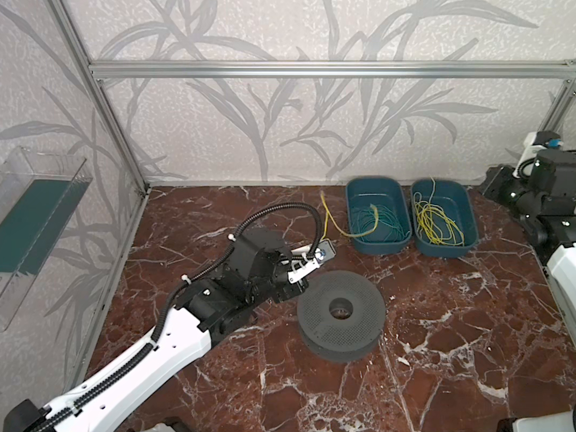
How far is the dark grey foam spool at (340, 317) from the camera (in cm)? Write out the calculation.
Opposite edges: (298, 317), (383, 317)
Physical size ~ 18.9 cm
Size in pixels = 383 - 298 = 85 px
Focal length ~ 390 px
Distance = focal length * physical size / size in pixels = 390 * 18.9 / 85 = 86.7 cm
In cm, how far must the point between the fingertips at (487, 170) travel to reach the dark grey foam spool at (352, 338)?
45.0
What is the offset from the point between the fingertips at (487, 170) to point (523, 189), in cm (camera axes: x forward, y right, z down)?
-13.9, -0.1, 5.0
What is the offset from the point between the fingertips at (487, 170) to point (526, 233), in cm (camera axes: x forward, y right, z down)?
-20.7, -3.2, 12.0
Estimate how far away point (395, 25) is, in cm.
91.4
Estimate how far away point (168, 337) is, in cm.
48.7
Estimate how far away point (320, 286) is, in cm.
93.1
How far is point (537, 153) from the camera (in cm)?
60.4
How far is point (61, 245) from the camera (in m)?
0.90
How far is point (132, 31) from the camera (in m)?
0.91
